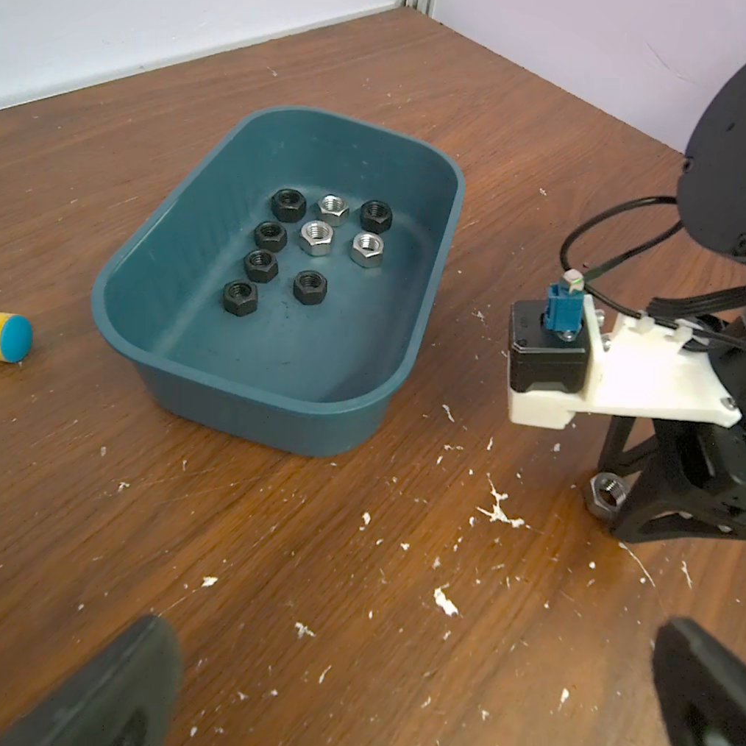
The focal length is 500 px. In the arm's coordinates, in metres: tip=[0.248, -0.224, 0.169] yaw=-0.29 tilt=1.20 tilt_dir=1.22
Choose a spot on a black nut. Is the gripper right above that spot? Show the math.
Black nut: at (312, 284)
Going straight down, the gripper lands at: (353, 733)
Error right in the image ≈ -0.047 m
Error up in the image ≈ 0.242 m
Image right, in the arm's axes = (cos(yaw), sin(yaw)) = (cos(-0.29), sin(-0.29)) = (0.958, -0.286)
Image up, in the arm's axes = (-sin(yaw), cos(yaw)) = (0.286, 0.958)
Move = error right · image right + error up · image up = -0.047 · (0.958, -0.286) + 0.242 · (0.286, 0.958) = (0.024, 0.245) m
Target = tip + move = (0.248, -0.224) + (0.024, 0.245) = (0.272, 0.021) m
Distance to move = √(0.024² + 0.245²) = 0.246 m
Lined up (within 0.02 m)? 0.246 ≥ 0.02, so no
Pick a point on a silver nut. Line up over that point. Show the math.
Silver nut: at (366, 250)
Going straight down, the gripper lands at: (353, 733)
Error right in the image ≈ -0.011 m (measured in the arm's xy plane; from this camera angle, the point appears right of the landing spot)
Error up in the image ≈ 0.273 m
Image right, in the arm's axes = (cos(yaw), sin(yaw)) = (cos(-0.29), sin(-0.29)) = (0.958, -0.286)
Image up, in the arm's axes = (-sin(yaw), cos(yaw)) = (0.286, 0.958)
Move = error right · image right + error up · image up = -0.011 · (0.958, -0.286) + 0.273 · (0.286, 0.958) = (0.068, 0.265) m
Target = tip + move = (0.248, -0.224) + (0.068, 0.265) = (0.316, 0.041) m
Distance to move = √(0.068² + 0.265²) = 0.274 m
Lined up before the move (within 0.02 m)? 0.274 ≥ 0.02, so no
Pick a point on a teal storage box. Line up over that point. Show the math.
Teal storage box: at (287, 376)
Going straight down, the gripper lands at: (353, 733)
Error right in the image ≈ -0.053 m
Error up in the image ≈ 0.166 m
Image right, in the arm's axes = (cos(yaw), sin(yaw)) = (cos(-0.29), sin(-0.29)) = (0.958, -0.286)
Image up, in the arm's axes = (-sin(yaw), cos(yaw)) = (0.286, 0.958)
Move = error right · image right + error up · image up = -0.053 · (0.958, -0.286) + 0.166 · (0.286, 0.958) = (-0.003, 0.174) m
Target = tip + move = (0.248, -0.224) + (-0.003, 0.174) = (0.245, -0.050) m
Distance to move = √((-0.003)² + 0.174²) = 0.174 m
Lined up before the move (within 0.02 m)? 0.174 ≥ 0.02, so no
